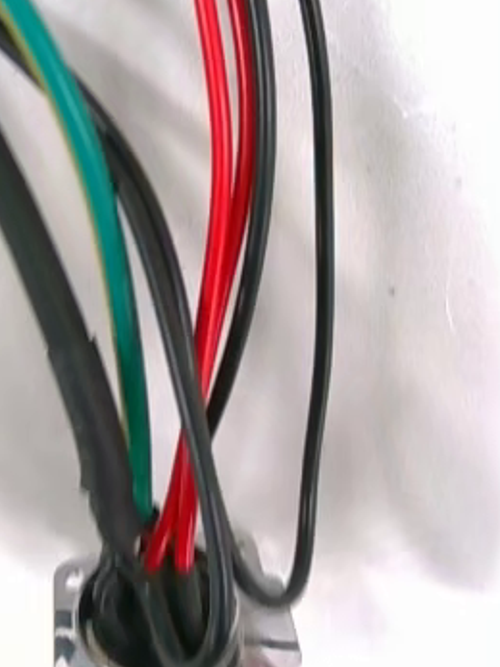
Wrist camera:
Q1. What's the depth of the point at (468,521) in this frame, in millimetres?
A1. 110 millimetres

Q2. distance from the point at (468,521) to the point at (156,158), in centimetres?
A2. 6.7 centimetres

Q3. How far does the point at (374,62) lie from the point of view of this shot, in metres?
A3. 0.091 metres

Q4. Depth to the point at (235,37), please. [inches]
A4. 3.3 inches

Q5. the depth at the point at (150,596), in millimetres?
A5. 85 millimetres

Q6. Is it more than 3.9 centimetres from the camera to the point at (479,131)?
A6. Yes

